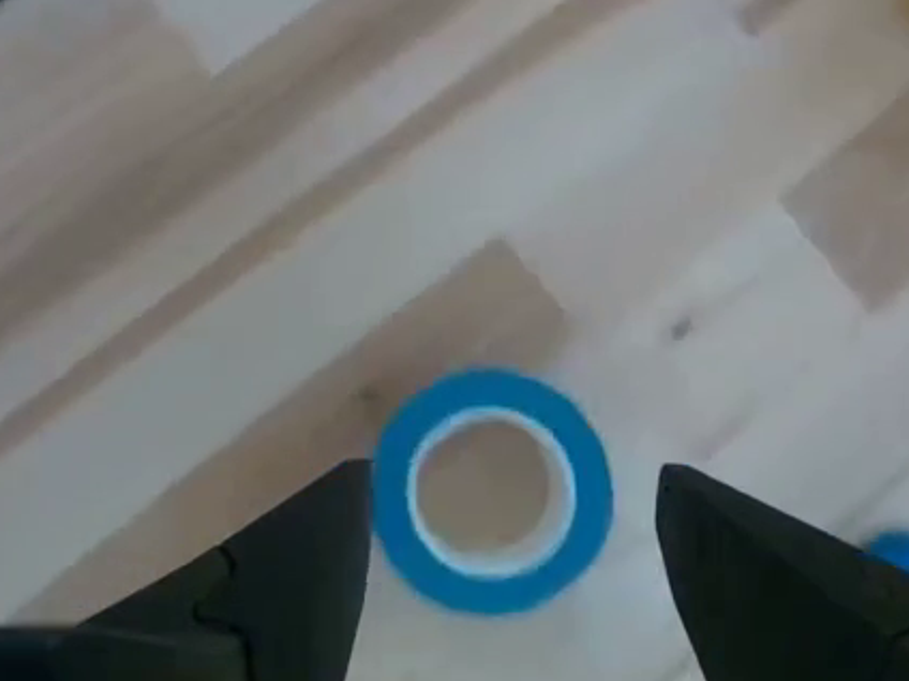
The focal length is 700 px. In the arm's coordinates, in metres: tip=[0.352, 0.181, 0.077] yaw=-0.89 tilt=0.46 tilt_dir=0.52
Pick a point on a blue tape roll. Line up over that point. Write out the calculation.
Blue tape roll: pixel (485, 392)
Where the gripper would land: (463, 464)
Error right in the image ≈ 0.003 m
Error up in the image ≈ 0.020 m
Image right, in the arm's axes = (cos(yaw), sin(yaw)) = (cos(-0.89), sin(-0.89)) = (0.629, -0.777)
Image up, in the arm's axes = (-sin(yaw), cos(yaw)) = (0.777, 0.629)
Move = error right · image right + error up · image up = 0.003 · (0.629, -0.777) + 0.020 · (0.777, 0.629) = (0.017, 0.010) m
Goal = tip + move = (0.352, 0.181) + (0.017, 0.010) = (0.369, 0.191) m
Length of the move = √(0.017² + 0.010²) = 0.01972 m
Lined up to begin with (within 0.02 m)? 0.01972 < 0.02, so yes
